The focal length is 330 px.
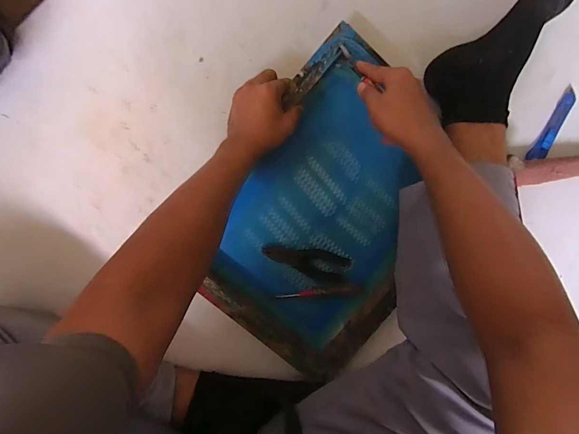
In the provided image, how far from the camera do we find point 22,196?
20.75 inches

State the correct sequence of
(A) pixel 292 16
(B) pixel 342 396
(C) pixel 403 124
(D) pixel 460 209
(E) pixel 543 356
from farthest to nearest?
(A) pixel 292 16 > (B) pixel 342 396 > (C) pixel 403 124 > (D) pixel 460 209 > (E) pixel 543 356

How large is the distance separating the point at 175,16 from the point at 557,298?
1.939 feet

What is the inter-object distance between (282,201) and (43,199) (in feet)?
1.197

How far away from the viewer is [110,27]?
49.9cm

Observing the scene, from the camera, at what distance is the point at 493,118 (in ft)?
1.586

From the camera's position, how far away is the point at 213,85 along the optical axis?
0.525 metres

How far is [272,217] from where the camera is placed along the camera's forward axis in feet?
1.815

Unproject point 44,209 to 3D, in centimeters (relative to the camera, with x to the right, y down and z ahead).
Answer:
(-37.9, -1.2, 53.2)

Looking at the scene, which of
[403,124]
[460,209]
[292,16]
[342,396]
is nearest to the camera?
[460,209]

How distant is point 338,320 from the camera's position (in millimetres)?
563

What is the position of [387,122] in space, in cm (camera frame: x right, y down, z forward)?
(12.1, -11.6, 39.9)

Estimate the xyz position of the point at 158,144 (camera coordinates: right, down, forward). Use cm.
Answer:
(-20.4, -11.5, 53.2)

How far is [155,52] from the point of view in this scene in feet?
1.675

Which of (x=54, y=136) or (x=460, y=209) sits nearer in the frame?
(x=460, y=209)

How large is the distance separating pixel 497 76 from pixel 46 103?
0.671m

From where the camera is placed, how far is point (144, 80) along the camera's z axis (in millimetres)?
510

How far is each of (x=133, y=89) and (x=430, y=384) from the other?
58.3 centimetres

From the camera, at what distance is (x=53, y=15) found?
1.645 ft

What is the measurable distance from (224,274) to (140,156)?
226mm

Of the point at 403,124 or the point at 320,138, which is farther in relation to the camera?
the point at 320,138

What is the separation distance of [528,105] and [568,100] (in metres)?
0.059
